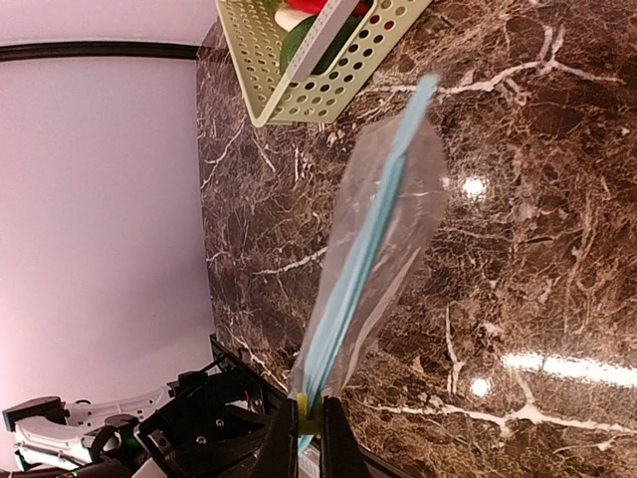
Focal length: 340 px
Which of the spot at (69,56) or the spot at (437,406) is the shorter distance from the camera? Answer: The spot at (437,406).
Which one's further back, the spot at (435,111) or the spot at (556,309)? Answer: The spot at (435,111).
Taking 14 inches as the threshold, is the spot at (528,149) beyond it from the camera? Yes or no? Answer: No.
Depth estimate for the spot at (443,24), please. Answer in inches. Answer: About 8 inches.
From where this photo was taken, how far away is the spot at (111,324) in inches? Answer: About 26 inches.
